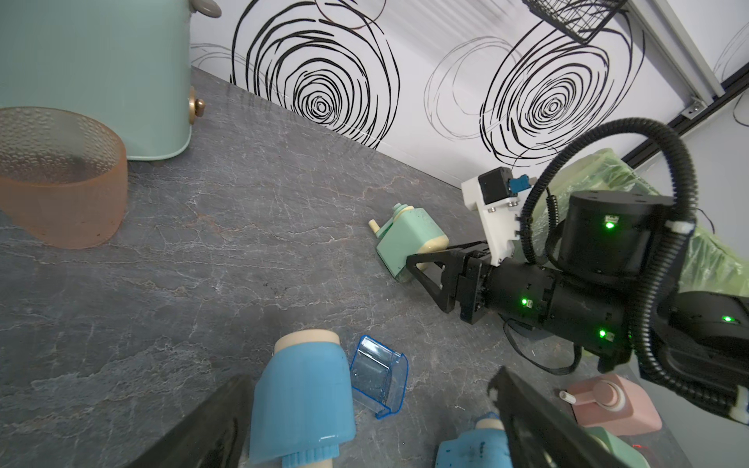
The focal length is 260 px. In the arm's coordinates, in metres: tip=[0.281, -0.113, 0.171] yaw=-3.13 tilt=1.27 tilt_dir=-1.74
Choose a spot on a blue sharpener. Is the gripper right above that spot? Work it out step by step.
Blue sharpener: pixel (302, 389)
Going straight down, the gripper lands at: (296, 426)
Error right in the picture ≈ -0.001 m
Error up in the picture ≈ 0.019 m
Picture right, in the arm's axes = (cos(yaw), sin(yaw)) = (cos(-3.13), sin(-3.13)) = (-1.000, -0.012)
Picture up, in the arm's axes = (-sin(yaw), cos(yaw)) = (0.012, -1.000)
Move = error right · picture right + error up · picture up = -0.001 · (-1.000, -0.012) + 0.019 · (0.012, -1.000) = (0.001, -0.019) m
Goal = tip + move = (0.281, -0.113) + (0.001, -0.019) = (0.282, -0.132) m
Length of the move = √(0.001² + (-0.019)²) = 0.019 m
Lined up (within 0.02 m)? 0.019 < 0.02, so yes
